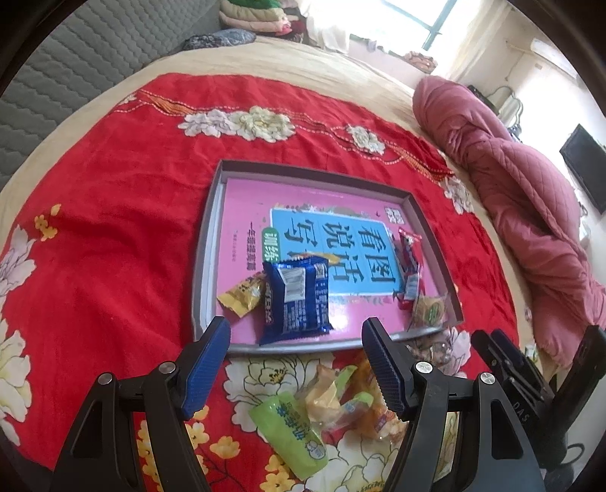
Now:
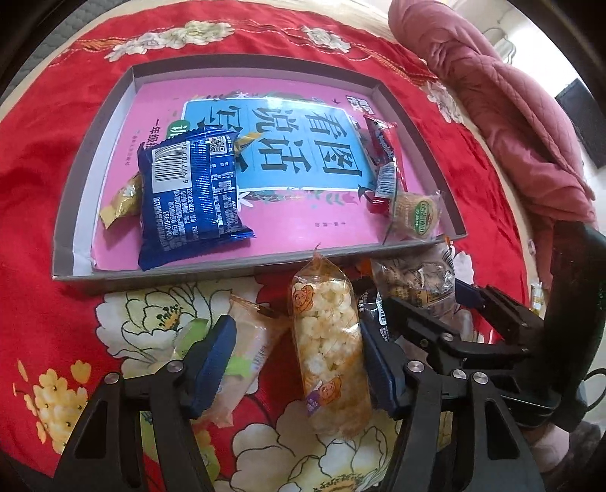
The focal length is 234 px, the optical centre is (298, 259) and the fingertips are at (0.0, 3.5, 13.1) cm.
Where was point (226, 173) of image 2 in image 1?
[323, 290]
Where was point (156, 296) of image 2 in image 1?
[271, 362]
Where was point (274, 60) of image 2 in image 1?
[333, 177]
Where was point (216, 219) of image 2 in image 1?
[316, 319]
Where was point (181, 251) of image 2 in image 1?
[291, 336]
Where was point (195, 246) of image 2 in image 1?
[300, 333]
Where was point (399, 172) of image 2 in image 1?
[421, 278]
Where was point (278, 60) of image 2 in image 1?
[337, 177]
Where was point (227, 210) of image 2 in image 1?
[323, 313]
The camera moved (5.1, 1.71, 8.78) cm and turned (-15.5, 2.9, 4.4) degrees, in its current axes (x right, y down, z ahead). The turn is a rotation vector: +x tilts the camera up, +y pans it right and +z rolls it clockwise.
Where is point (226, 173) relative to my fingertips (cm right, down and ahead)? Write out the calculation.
Same point in image 1: (323, 290)
Lens distortion: too large to triangulate
Depth by eye ~ 11.7 cm
Right of the camera ~ -3.9 cm
Down from the camera ~ -4.6 cm
Offset = (right, down, depth) - fingertips = (-3.9, -4.6, 11.7) - (0.0, 3.5, 13.1) = (-3.9, -8.1, -1.4) cm
Is that point where the fingertips would close? no
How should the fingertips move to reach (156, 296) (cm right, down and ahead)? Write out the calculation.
Same point in image 1: (271, 362)
Lens distortion: too large to triangulate
Depth by eye ~ 11.1 cm
Right of the camera ~ -7.8 cm
Down from the camera ~ 2.1 cm
Offset = (right, down, depth) - fingertips = (-7.8, 2.1, 11.1) - (0.0, 3.5, 13.1) = (-7.8, -1.4, -2.0) cm
Is that point where the fingertips would close? no
